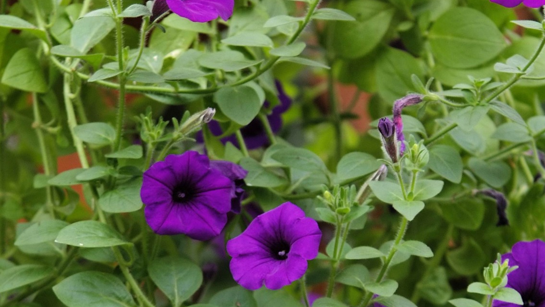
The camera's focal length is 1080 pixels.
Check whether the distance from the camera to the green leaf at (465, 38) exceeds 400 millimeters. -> Yes
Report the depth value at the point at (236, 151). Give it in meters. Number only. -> 0.679
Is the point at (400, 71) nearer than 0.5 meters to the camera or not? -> No
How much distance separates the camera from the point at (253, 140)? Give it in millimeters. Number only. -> 784
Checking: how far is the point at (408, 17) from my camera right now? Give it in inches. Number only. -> 29.9
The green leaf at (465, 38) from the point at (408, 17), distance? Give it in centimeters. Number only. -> 5.3
